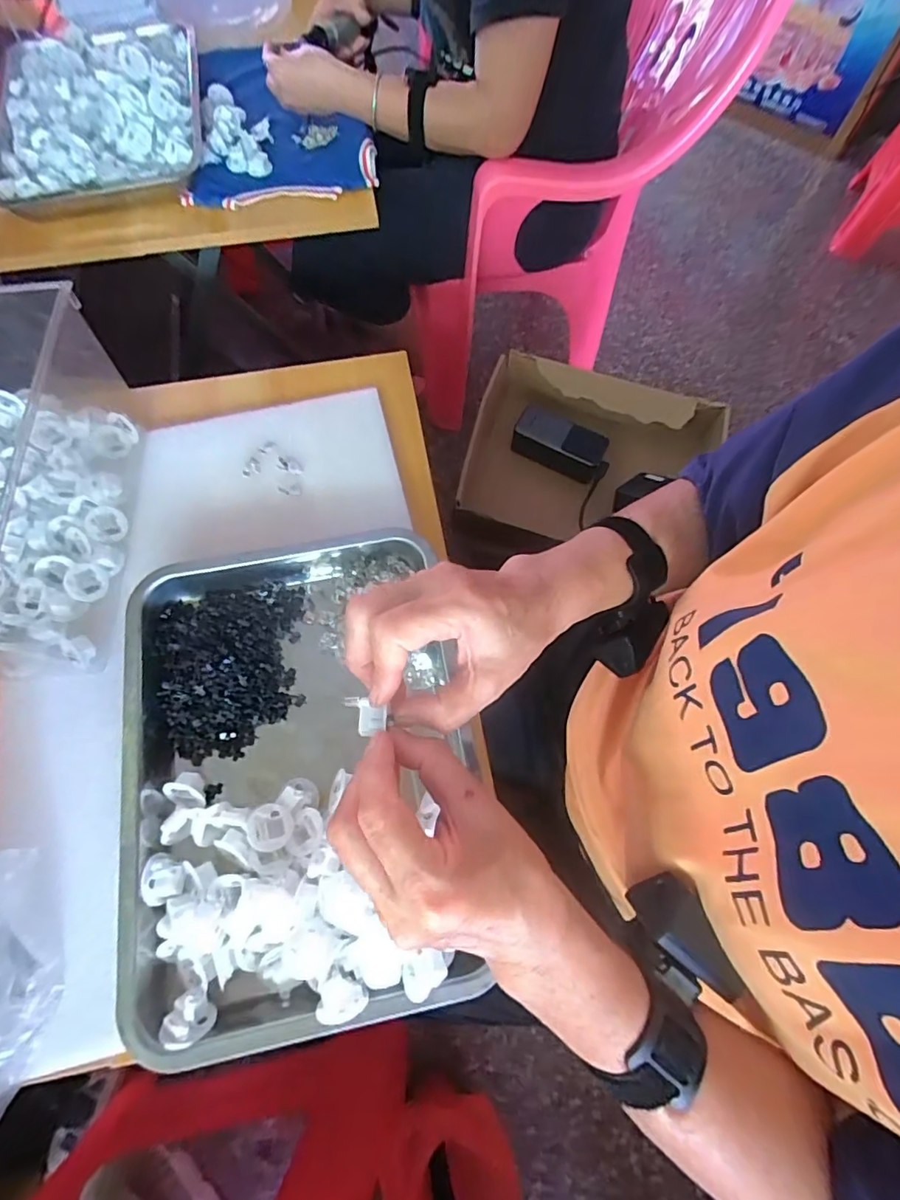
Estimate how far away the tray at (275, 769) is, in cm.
43.3
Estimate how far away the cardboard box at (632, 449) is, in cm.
79.7
